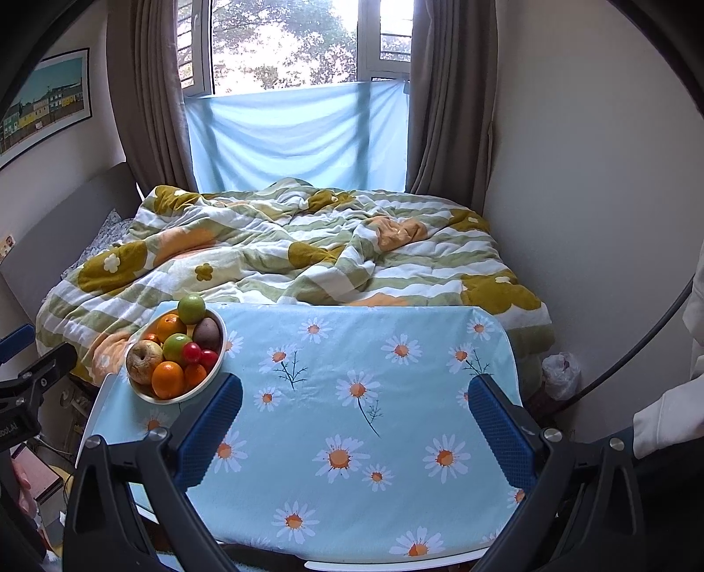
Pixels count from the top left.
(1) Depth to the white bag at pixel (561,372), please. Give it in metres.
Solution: 0.635 metres.
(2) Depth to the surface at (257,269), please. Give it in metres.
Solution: 0.847 metres.
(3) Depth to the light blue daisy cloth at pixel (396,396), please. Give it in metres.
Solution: 0.359 metres.
